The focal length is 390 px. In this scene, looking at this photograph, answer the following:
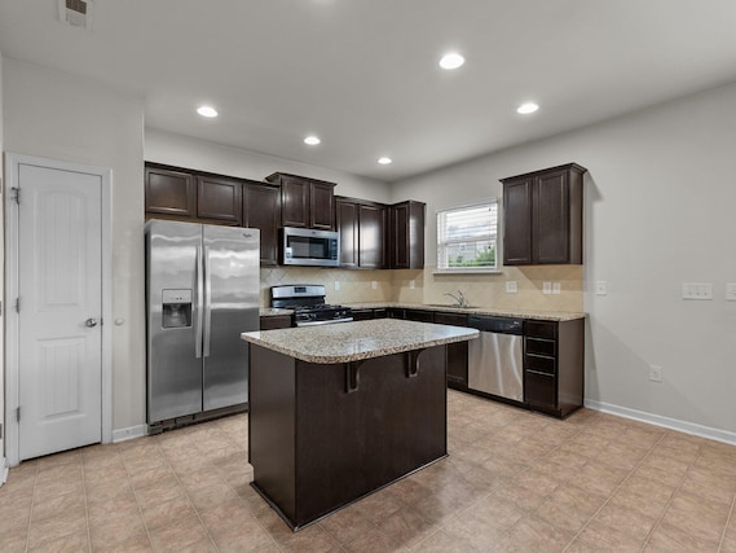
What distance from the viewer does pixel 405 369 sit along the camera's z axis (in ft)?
8.19

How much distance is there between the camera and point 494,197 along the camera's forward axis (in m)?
4.69

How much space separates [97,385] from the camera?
9.65 feet

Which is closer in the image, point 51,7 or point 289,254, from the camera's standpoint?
point 51,7

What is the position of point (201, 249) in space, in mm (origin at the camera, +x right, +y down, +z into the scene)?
(-1454, -236, 3362)

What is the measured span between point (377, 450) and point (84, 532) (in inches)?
60.5

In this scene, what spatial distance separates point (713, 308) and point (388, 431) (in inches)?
110

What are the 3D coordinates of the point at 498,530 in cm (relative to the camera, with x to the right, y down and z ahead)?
(65, 127, 195)

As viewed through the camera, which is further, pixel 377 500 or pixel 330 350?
pixel 377 500

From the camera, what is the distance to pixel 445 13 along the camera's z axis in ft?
7.34

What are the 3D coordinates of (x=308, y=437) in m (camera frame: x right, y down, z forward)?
(-0.31, 0.83, 2.00)

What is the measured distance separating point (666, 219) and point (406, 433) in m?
2.88

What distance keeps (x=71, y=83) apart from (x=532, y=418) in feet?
15.2

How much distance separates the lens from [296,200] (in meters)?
4.62

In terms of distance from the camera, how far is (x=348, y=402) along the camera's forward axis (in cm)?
218

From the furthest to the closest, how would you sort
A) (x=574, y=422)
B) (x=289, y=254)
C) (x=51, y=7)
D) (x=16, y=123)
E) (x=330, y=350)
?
(x=289, y=254)
(x=574, y=422)
(x=16, y=123)
(x=51, y=7)
(x=330, y=350)

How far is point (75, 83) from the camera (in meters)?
2.89

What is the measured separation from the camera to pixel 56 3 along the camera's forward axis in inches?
84.2

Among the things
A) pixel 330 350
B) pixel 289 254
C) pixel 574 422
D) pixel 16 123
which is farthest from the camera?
pixel 289 254

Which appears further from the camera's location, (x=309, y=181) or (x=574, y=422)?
(x=309, y=181)

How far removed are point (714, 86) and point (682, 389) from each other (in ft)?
8.00

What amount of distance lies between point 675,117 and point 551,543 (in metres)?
3.45

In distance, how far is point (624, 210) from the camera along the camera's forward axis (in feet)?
11.8
